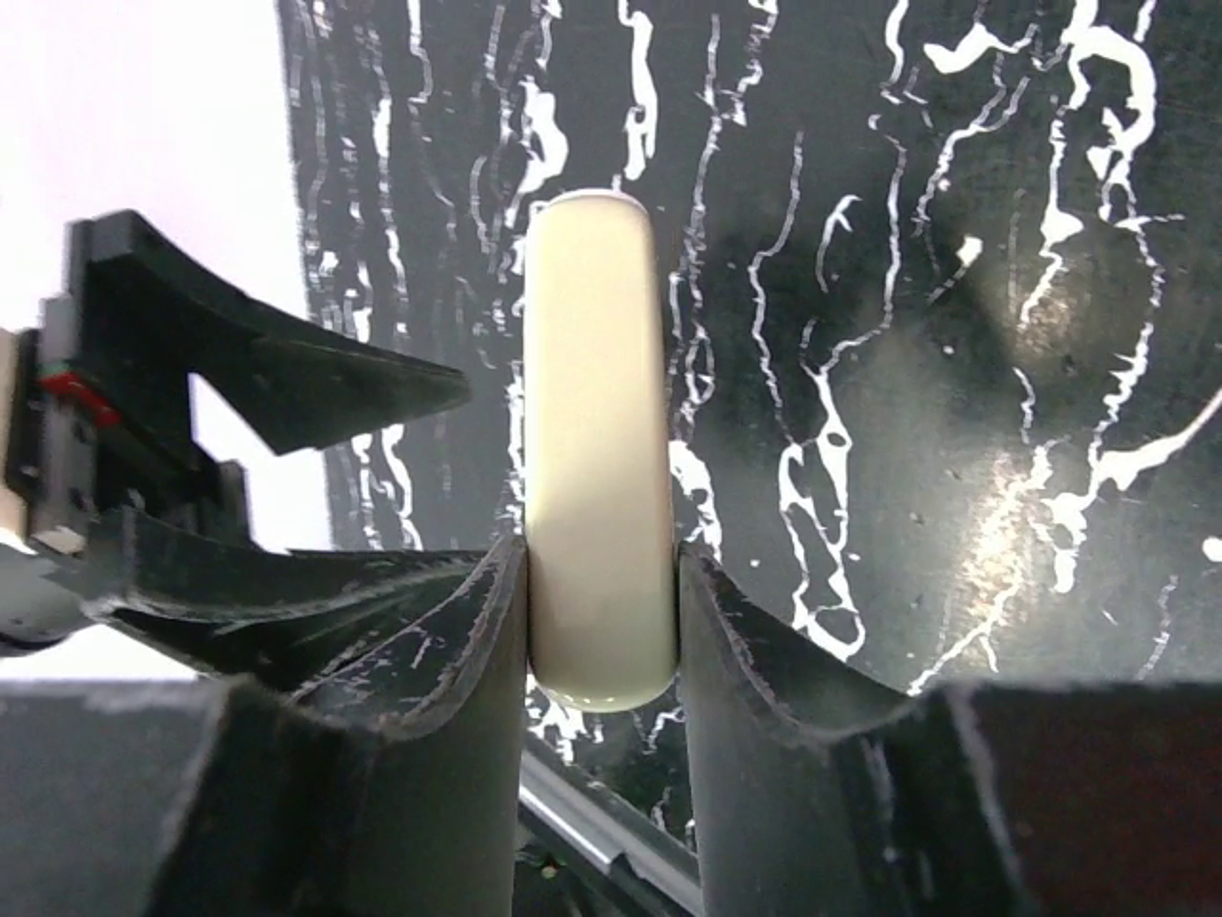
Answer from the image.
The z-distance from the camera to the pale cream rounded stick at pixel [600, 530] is 5 inches.
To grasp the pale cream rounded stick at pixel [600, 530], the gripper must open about 1 inch.
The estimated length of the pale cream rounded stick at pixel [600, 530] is 4 inches.
